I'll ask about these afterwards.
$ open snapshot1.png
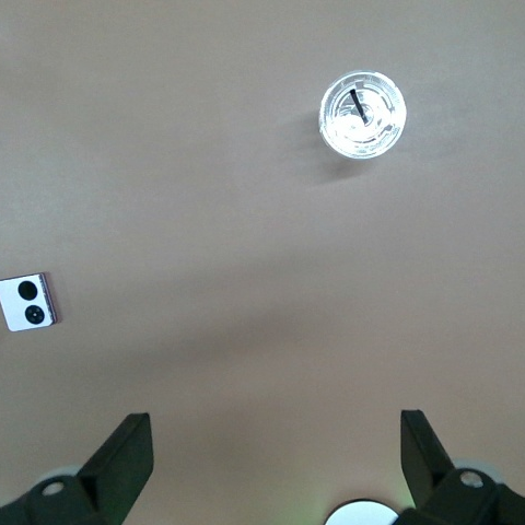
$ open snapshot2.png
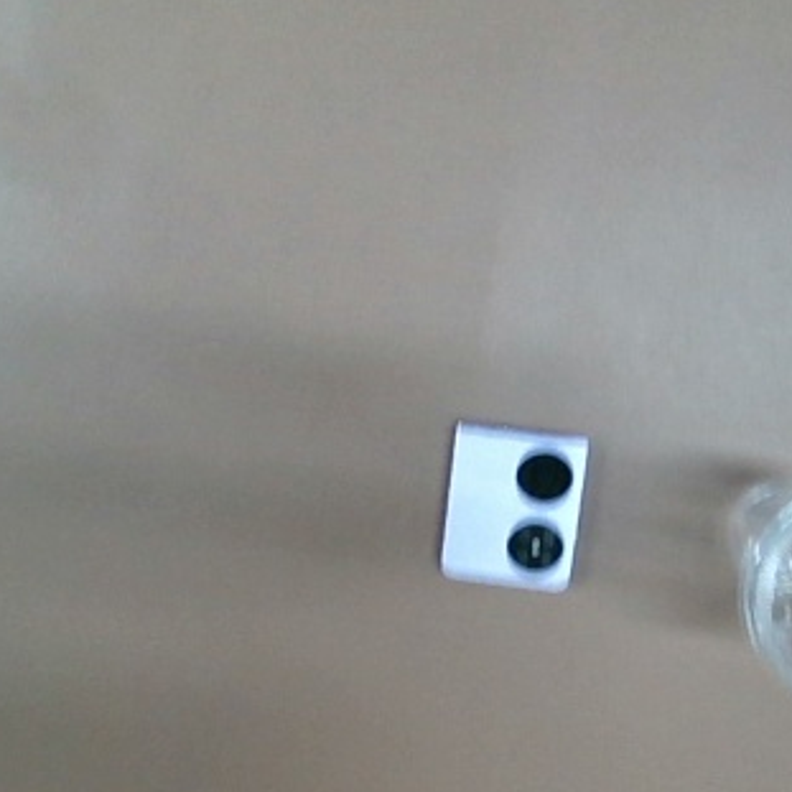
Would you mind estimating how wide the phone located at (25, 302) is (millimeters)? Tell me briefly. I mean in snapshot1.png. The width across the phone located at (25, 302) works out to 81 mm.
